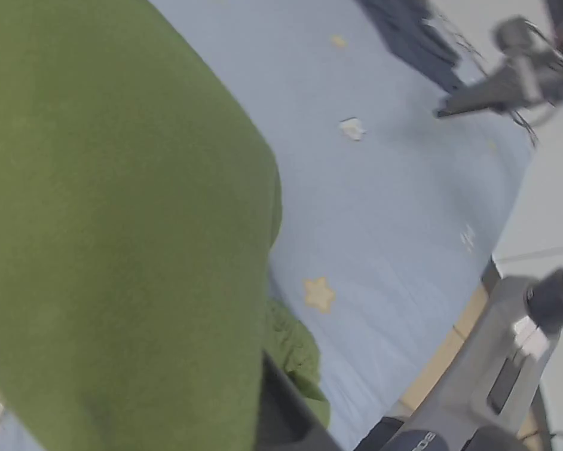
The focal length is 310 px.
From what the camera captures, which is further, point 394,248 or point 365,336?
point 394,248

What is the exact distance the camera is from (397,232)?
0.399 meters

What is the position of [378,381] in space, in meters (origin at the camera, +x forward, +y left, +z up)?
(0.321, -0.106, -0.165)

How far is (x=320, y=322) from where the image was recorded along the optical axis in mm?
307

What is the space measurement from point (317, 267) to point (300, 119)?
7.12 inches

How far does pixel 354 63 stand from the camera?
1.598ft

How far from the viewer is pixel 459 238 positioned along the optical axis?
0.471 m

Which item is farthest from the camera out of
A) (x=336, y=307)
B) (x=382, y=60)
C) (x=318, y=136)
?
(x=382, y=60)

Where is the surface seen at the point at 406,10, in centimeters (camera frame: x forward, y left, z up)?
(66.0, -34.7, 51.5)

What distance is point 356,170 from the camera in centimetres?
39.8

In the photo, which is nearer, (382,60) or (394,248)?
(394,248)

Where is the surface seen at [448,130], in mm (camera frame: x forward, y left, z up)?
(570, -334, 171)

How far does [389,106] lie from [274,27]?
0.227m

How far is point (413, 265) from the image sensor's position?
0.396 metres

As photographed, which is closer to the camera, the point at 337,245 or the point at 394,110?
the point at 337,245

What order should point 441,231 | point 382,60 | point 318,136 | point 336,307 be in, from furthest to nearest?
point 382,60 > point 441,231 > point 318,136 > point 336,307

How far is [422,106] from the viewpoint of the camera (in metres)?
0.548

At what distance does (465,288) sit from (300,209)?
297 mm

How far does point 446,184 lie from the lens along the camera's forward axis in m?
0.498

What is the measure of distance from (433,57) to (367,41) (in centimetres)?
18.6

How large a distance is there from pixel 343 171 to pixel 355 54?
0.264 metres

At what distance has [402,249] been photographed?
0.395 metres

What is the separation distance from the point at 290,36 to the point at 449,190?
0.356 metres
